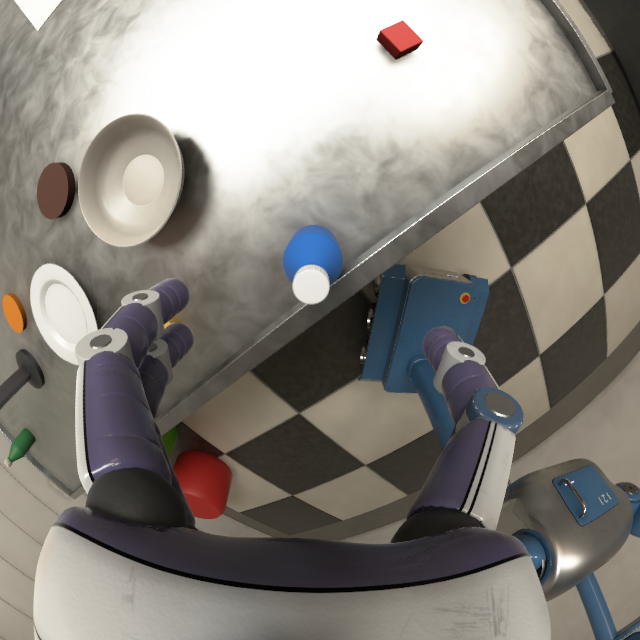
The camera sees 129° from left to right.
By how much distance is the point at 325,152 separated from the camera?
0.315m

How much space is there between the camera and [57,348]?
42.3 cm

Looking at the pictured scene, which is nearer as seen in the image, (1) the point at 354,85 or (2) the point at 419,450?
(1) the point at 354,85

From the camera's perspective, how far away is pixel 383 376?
4.148 ft

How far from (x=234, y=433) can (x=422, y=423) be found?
1.261m

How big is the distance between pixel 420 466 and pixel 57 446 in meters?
2.291

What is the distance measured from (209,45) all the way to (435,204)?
1.266ft

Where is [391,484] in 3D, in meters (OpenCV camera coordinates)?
(0.600, 1.381, 2.055)

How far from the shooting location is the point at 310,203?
0.344 metres

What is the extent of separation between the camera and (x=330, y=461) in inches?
73.83

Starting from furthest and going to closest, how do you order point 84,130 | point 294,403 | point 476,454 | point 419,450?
point 419,450, point 294,403, point 84,130, point 476,454

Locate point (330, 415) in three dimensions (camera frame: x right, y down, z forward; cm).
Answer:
(6.4, 58.3, 166.4)

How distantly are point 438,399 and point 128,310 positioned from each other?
3.245 ft

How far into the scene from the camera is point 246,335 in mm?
427

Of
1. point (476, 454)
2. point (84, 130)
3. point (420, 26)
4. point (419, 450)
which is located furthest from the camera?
point (419, 450)

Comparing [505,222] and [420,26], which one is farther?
[505,222]

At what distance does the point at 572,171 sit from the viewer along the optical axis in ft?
3.250

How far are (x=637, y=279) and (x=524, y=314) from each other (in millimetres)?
1433

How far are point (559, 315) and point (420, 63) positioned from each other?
1842 mm

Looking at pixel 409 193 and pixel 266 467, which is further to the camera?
pixel 266 467

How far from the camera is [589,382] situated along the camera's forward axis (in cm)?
168.0

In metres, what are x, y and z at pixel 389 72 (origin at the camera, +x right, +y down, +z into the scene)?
(0.091, -0.322, 0.262)

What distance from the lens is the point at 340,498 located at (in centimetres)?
213.2
